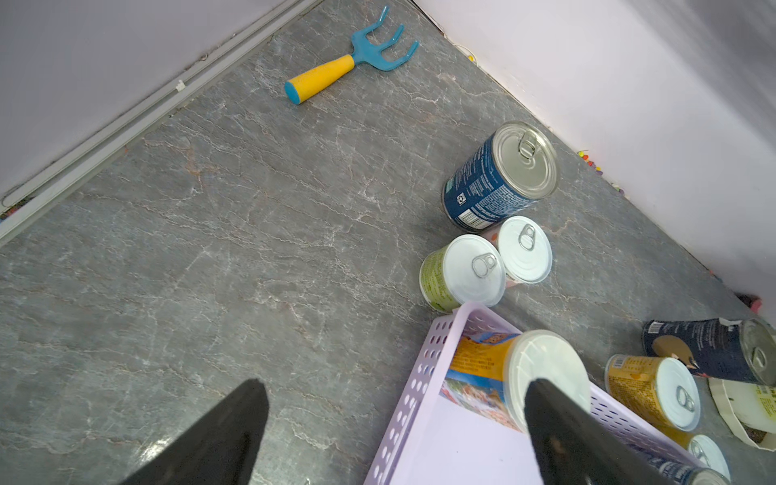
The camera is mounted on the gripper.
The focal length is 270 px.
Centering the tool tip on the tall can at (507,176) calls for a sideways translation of 116 mm right.
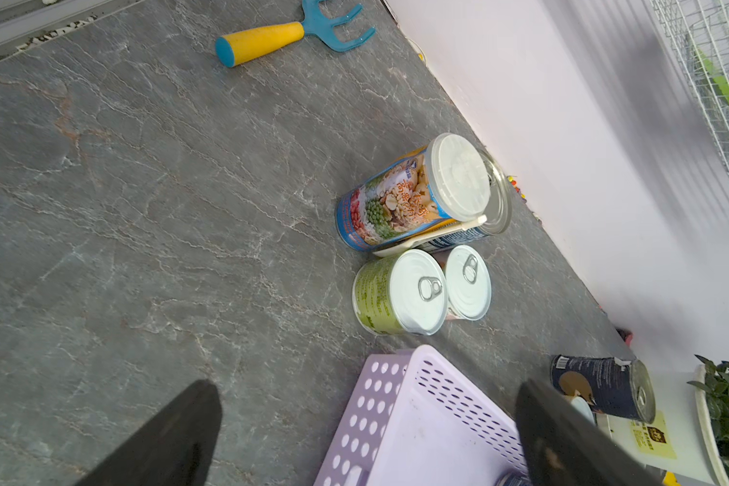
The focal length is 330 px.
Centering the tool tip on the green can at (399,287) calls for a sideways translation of 33 mm right.
